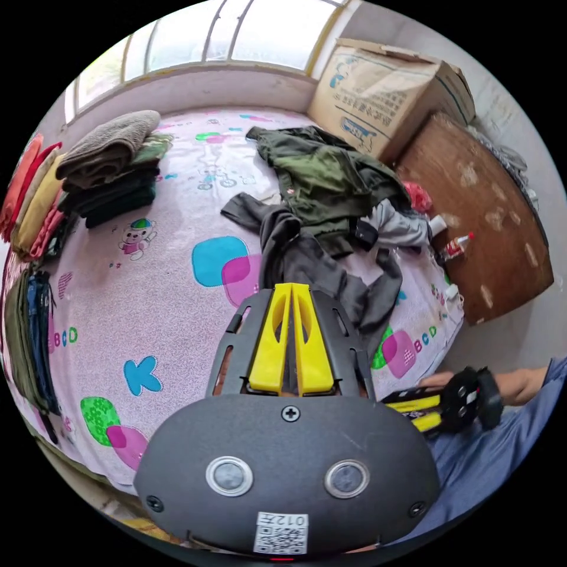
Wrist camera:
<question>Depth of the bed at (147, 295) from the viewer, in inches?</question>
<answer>13.1 in</answer>
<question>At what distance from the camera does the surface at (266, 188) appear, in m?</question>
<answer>0.572 m</answer>
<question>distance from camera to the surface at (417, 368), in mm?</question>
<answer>435 mm</answer>
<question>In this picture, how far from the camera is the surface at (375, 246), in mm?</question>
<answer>588 mm</answer>
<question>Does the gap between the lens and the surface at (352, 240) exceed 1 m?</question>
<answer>Nope</answer>
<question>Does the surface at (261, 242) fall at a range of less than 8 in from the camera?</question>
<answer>Nope</answer>
